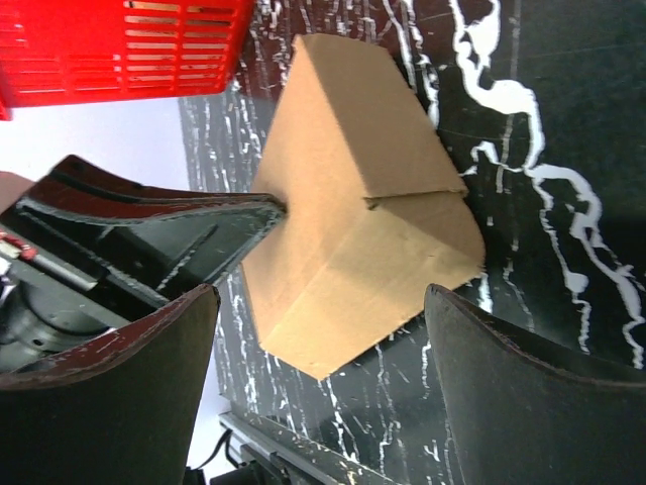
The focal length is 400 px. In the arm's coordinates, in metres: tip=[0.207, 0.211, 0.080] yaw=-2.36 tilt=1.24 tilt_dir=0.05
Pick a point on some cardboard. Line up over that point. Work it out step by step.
Cardboard: pixel (380, 226)
Spot straight below the gripper: (410, 284)
Offset right in the image ≈ 0.007 m (measured parallel to the ground, though from here the point appears left of the landing spot)
Offset up in the image ≈ 0.027 m
Image right, in the arm's axes = (cos(yaw), sin(yaw)) = (cos(-2.36), sin(-2.36)) = (-0.710, -0.704)
Image up, in the arm's axes = (-sin(yaw), cos(yaw)) = (0.704, -0.710)
Move = offset right × image right + offset up × image up = 0.007 × (-0.710, -0.704) + 0.027 × (0.704, -0.710) = (0.014, -0.024) m
New position = tip + move = (0.207, 0.211) + (0.014, -0.024) = (0.221, 0.187) m
Distance to move = √(0.014² + (-0.024)²) = 0.028 m
Lined up before the move (within 0.02 m)? 0.028 ≥ 0.02, so no
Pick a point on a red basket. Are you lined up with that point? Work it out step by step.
Red basket: pixel (68, 51)
Spot straight below the gripper: (410, 284)
Offset right in the image ≈ -0.299 m
Offset up in the image ≈ 0.153 m
Image right, in the arm's axes = (cos(yaw), sin(yaw)) = (cos(-2.36), sin(-2.36)) = (-0.710, -0.704)
Image up, in the arm's axes = (-sin(yaw), cos(yaw)) = (0.704, -0.710)
Move = offset right × image right + offset up × image up = -0.299 × (-0.710, -0.704) + 0.153 × (0.704, -0.710) = (0.320, 0.102) m
New position = tip + move = (0.207, 0.211) + (0.320, 0.102) = (0.527, 0.313) m
Distance to move = √(0.320² + 0.102²) = 0.336 m
Lined up (within 0.02 m)? 0.336 ≥ 0.02, so no
